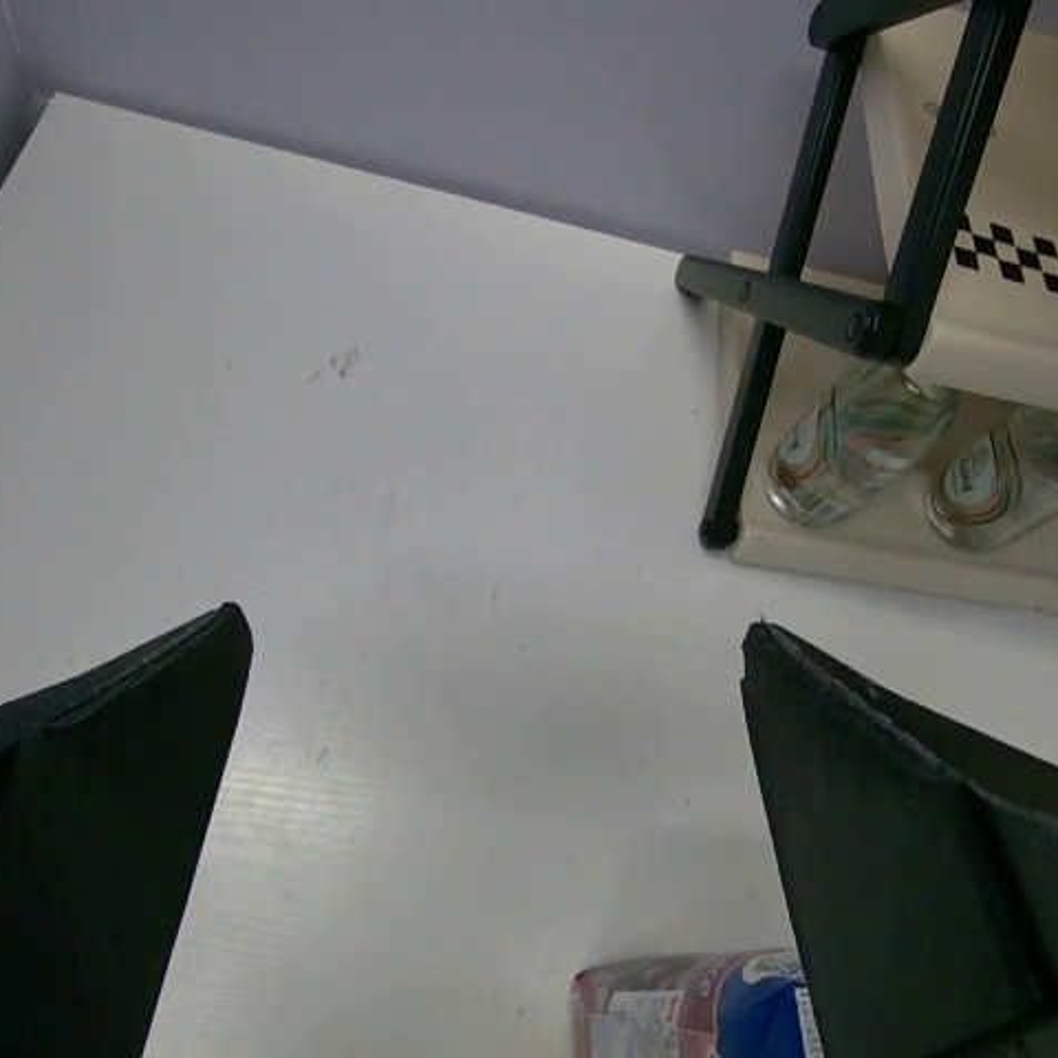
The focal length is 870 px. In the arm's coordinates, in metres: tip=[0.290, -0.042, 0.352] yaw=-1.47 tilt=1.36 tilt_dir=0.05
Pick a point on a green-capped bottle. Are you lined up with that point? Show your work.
Green-capped bottle: at (876, 424)
Spot straight below the gripper: (363, 861)
Offset right in the picture ≈ 0.245 m
Offset up in the picture ≈ 0.218 m
Picture right, in the arm's axes = (cos(yaw), sin(yaw)) = (cos(-1.47), sin(-1.47)) = (0.101, -0.995)
Picture up, in the arm's axes = (-sin(yaw), cos(yaw)) = (0.995, 0.101)
Move = offset right · picture right + offset up · picture up = 0.245 · (0.101, -0.995) + 0.218 · (0.995, 0.101) = (0.242, -0.222) m
Target = tip + move = (0.290, -0.042) + (0.242, -0.222) = (0.532, -0.264) m
Distance to move = √(0.242² + (-0.222)²) = 0.328 m
Lined up (within 0.02 m)? 0.328 ≥ 0.02, so no
